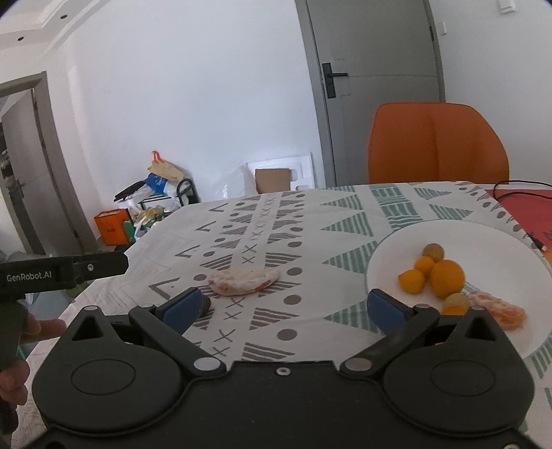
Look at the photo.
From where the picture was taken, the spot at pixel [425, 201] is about 386 mm away.
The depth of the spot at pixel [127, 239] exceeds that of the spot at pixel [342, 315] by 1851 mm.
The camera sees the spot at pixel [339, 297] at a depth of 252 mm.
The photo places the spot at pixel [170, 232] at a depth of 471 mm.
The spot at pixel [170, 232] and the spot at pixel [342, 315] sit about 375 mm from each other.
